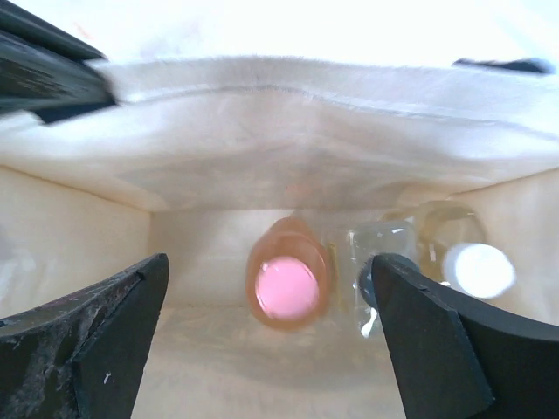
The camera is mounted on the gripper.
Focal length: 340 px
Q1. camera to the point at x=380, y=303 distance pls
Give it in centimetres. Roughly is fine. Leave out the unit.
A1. 14

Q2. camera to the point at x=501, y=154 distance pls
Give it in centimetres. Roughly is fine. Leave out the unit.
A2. 18

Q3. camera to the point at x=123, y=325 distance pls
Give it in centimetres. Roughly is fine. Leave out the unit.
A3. 11

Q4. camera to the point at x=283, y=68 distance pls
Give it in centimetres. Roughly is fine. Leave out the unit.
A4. 14

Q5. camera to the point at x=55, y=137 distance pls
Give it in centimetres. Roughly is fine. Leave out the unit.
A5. 17

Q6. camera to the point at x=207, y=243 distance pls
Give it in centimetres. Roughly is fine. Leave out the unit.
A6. 37

